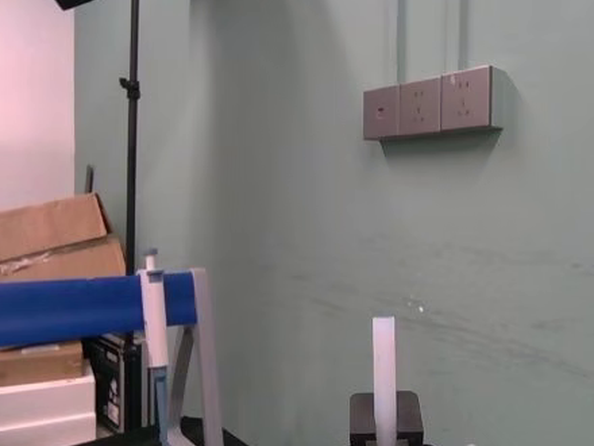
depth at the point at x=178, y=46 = 1.62 metres
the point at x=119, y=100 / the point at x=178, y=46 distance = 0.57 metres
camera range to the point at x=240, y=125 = 1.34 metres
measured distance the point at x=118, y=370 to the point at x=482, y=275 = 1.30 metres
